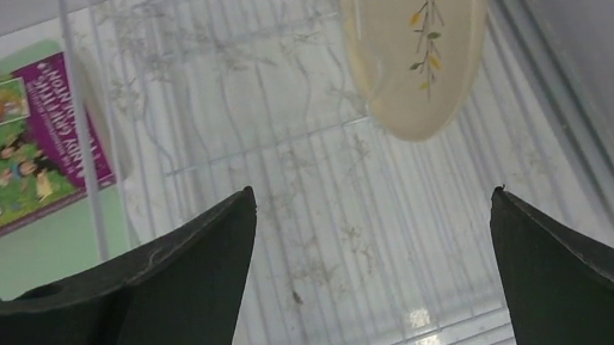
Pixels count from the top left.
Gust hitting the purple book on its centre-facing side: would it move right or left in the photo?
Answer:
Left.
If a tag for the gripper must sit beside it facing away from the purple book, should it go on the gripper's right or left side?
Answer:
Right.
